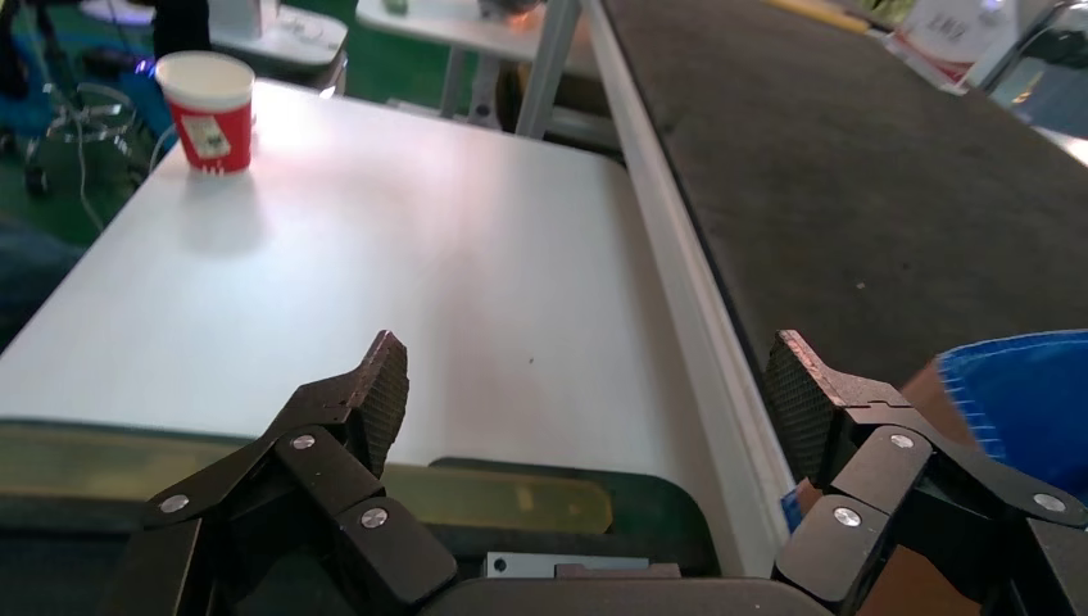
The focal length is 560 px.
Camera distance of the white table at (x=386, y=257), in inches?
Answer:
23.0 in
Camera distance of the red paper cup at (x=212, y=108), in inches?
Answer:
21.5 in
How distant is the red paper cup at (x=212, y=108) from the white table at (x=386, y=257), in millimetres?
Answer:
219 mm
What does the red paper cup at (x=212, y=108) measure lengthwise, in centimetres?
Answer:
12.3 cm
